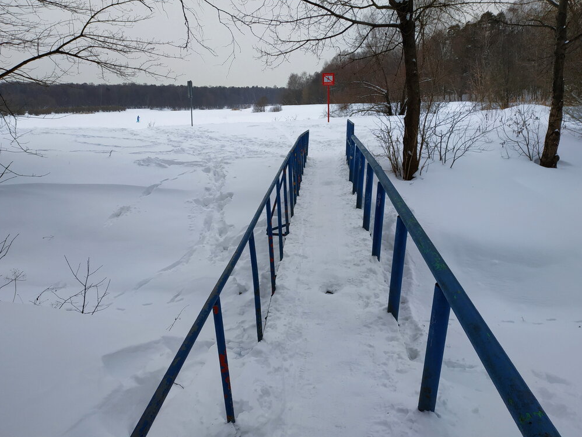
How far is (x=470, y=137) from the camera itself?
7847mm

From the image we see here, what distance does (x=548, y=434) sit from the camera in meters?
0.81

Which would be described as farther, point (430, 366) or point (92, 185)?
point (92, 185)

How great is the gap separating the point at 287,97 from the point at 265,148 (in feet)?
174

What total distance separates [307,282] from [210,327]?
0.92 metres

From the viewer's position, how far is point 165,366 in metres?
2.44

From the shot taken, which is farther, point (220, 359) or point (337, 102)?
point (337, 102)

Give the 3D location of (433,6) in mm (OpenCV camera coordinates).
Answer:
(2078, -3100, 5412)

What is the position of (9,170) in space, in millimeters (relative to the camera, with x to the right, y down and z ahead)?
(-4894, -841, 6371)

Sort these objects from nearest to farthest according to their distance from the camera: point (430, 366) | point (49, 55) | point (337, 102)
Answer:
point (430, 366), point (49, 55), point (337, 102)

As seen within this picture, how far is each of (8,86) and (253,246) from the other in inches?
180

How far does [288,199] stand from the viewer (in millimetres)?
5725

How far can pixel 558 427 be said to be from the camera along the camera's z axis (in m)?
1.75

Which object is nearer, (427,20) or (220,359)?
(220,359)

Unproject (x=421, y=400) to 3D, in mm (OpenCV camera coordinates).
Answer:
(618, 863, 1763)

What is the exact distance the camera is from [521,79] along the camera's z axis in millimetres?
23919

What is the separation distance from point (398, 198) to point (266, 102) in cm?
6090

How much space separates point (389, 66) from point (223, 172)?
11452 mm

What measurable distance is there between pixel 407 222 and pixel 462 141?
291 inches

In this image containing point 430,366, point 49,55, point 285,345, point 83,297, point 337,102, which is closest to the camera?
point 430,366

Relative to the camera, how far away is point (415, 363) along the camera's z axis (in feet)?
7.11

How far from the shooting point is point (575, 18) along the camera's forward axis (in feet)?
26.1

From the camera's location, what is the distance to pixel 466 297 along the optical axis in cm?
136
